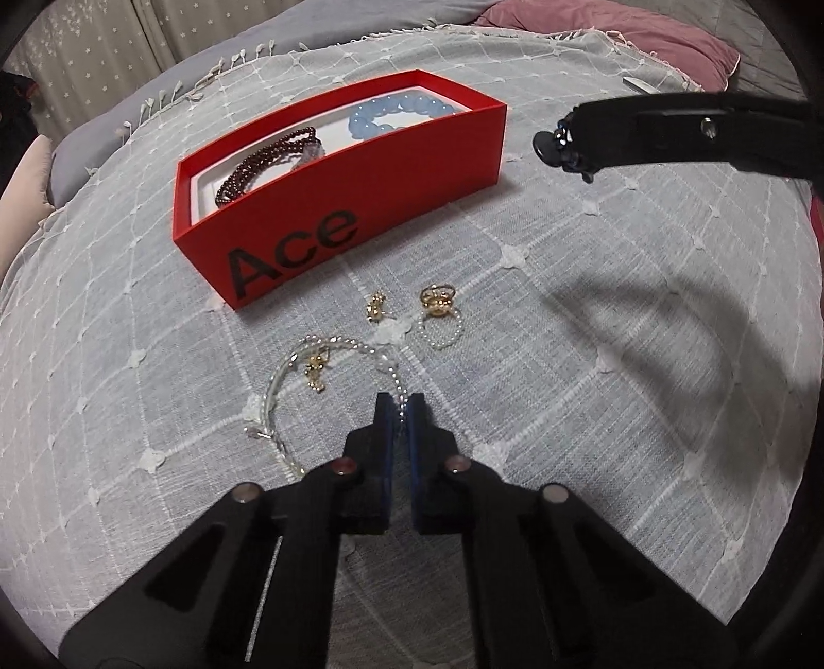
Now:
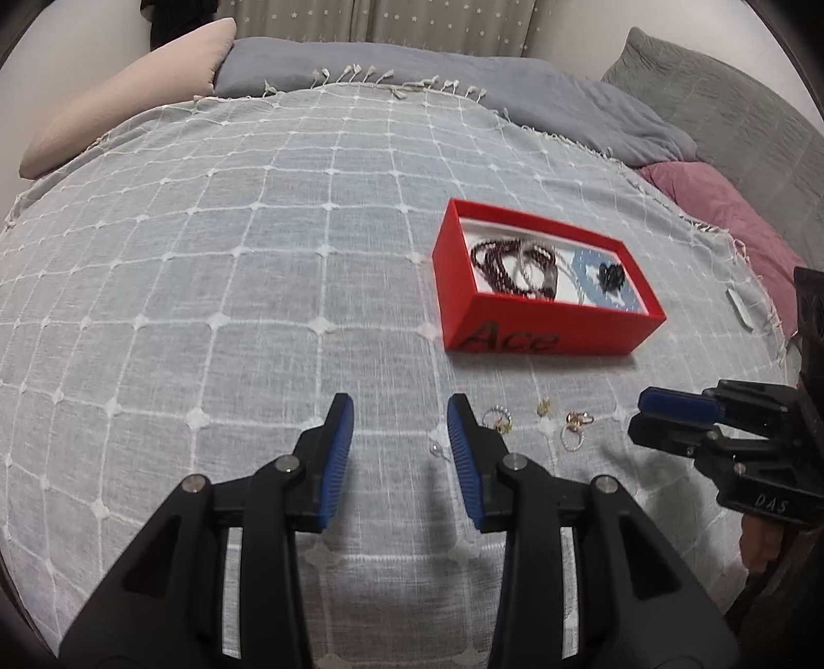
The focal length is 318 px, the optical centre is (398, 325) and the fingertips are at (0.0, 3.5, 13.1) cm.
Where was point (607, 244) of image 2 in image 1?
[400, 81]
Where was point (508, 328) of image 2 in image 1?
[261, 244]
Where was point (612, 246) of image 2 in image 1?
[407, 81]
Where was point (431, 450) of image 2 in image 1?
[247, 433]
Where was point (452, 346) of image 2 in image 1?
[234, 303]
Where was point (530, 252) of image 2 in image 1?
[285, 148]
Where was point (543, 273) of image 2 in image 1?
[301, 156]
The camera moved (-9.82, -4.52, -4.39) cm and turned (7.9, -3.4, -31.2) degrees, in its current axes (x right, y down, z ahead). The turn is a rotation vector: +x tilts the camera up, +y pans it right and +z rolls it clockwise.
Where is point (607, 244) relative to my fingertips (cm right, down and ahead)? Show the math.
Same point in image 1: (400, 81)
Lens distortion: too large to triangulate
Estimated depth ≈ 23.8 cm
Right of the camera ≈ 19.1 cm
Down from the camera ≈ -7.4 cm
From the fingertips = (right, down, depth) - fingertips = (19.1, -7.4, 23.8) - (0.0, 3.5, 13.1) = (19.1, -10.9, 10.7) cm
Between the fingers? no
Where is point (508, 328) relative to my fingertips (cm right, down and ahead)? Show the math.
Same point in image 1: (261, 244)
Lens distortion: small
With the camera's turn undone = (261, 244) rotated by (-7.9, 3.4, 31.2) degrees = (333, 238)
Disparity in x = 333 - 508 = -175 px
Pixels from centre = 333 - 398 = -65 px
Depth = (focal length * move right - pixels from centre * move ahead) / disparity = (318 * (-9.82) - (-65) * (-4.39)) / (-175) = (-3122.76 - 285.35) / (-175) = -3408.11 / (-175) = 19.5 cm
Right of the camera ≈ 7.0 cm
Down from the camera ≈ 0.2 cm
From the fingertips = (right, down, depth) - fingertips = (7.0, 0.2, 19.5) - (0.0, 3.5, 13.1) = (7.0, -3.3, 6.4) cm
Between the fingers? no
